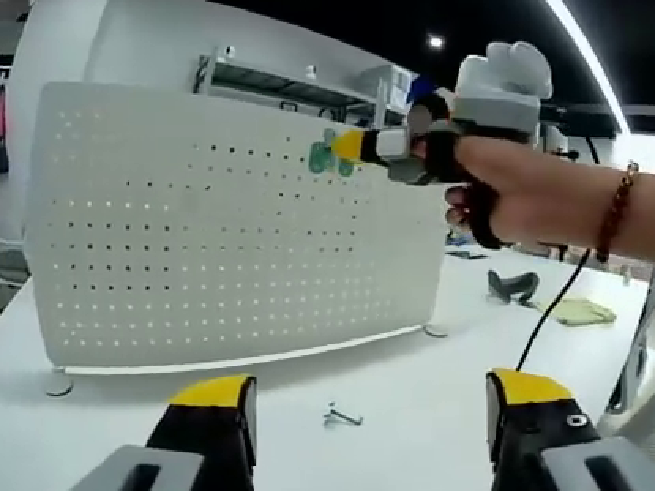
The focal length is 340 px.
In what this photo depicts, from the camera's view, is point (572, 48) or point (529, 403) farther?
point (572, 48)

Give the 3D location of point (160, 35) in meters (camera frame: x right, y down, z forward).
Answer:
(-1.456, -1.682, 2.117)

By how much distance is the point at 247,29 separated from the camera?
2.515 meters

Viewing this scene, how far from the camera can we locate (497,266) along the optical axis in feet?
4.713

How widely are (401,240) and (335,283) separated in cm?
15.2

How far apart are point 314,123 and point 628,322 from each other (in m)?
1.020

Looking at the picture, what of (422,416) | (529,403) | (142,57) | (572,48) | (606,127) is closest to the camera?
(529,403)

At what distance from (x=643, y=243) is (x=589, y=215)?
0.040 meters

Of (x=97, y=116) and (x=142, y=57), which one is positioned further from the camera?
(x=142, y=57)

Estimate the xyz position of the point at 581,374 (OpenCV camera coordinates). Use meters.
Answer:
(0.452, 0.251, 0.446)

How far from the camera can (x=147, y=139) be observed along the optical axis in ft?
1.135

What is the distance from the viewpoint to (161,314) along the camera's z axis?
40.1 centimetres

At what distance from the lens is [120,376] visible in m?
0.372

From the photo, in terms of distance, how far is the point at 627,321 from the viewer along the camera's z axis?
682 millimetres

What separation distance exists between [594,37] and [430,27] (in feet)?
6.114

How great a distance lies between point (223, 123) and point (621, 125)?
18.447ft

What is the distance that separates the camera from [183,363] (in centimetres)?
42.8

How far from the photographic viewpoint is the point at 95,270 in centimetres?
34.3

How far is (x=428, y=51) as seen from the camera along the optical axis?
138.96 inches

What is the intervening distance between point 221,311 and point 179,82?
2.582 metres

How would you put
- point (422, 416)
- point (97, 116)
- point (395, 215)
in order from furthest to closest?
1. point (395, 215)
2. point (422, 416)
3. point (97, 116)

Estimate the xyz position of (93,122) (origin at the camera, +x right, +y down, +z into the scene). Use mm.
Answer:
(-282, -136, 304)

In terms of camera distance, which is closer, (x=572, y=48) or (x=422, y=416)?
(x=422, y=416)
